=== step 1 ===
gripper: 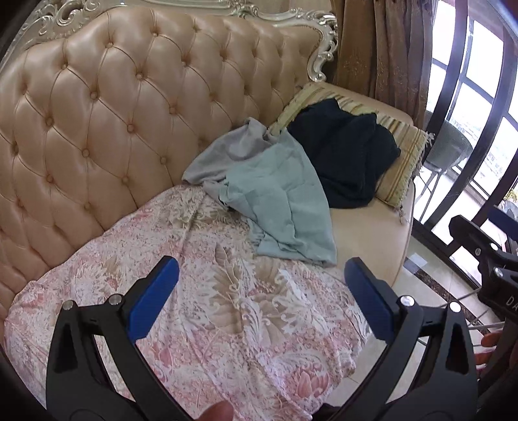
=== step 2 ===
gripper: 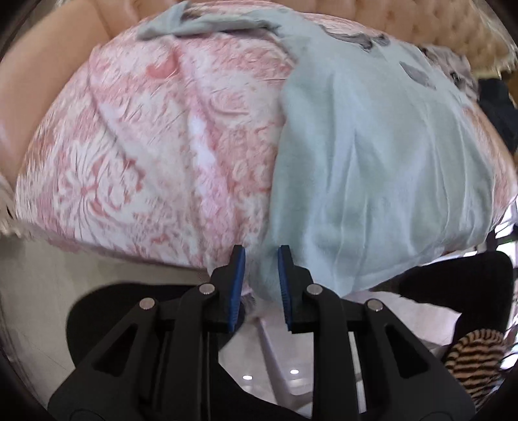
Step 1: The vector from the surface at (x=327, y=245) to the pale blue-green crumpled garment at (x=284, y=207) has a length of 11cm.
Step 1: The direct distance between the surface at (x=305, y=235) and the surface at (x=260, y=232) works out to 9cm.
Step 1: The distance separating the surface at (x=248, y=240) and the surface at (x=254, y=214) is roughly 6cm.
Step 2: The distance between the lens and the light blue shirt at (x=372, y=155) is 15cm.
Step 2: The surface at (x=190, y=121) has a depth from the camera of 14cm.
